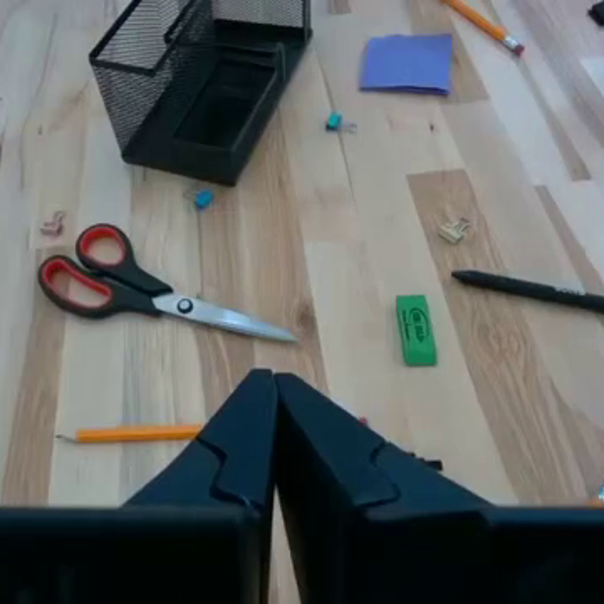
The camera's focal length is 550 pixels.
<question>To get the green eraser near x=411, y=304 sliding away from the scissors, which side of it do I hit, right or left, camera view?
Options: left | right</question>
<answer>left</answer>
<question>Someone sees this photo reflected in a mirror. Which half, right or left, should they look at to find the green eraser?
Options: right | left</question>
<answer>left</answer>
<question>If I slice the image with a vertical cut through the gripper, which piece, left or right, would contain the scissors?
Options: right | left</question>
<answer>left</answer>
